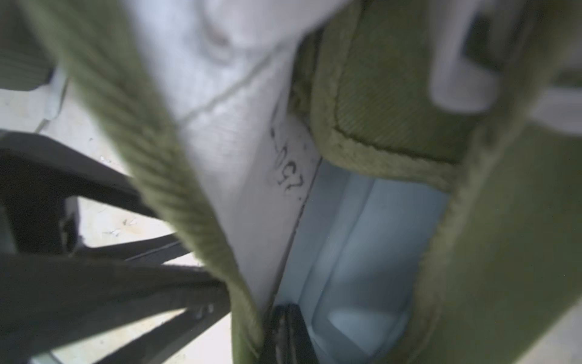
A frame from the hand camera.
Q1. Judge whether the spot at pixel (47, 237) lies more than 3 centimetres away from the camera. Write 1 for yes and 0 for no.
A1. 1

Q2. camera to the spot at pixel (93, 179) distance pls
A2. 7.1 centimetres.

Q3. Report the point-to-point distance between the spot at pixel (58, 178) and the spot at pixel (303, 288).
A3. 10.2 centimetres.

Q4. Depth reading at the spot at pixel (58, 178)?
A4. 6.6 centimetres.

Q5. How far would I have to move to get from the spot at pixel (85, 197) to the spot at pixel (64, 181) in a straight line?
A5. 0.7 centimetres.

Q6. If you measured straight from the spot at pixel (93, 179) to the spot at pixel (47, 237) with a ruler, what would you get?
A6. 2.6 centimetres.

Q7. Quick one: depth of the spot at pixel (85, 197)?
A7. 7.2 centimetres.

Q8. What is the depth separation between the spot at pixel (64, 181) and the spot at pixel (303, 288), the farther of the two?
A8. 3.4 centimetres.

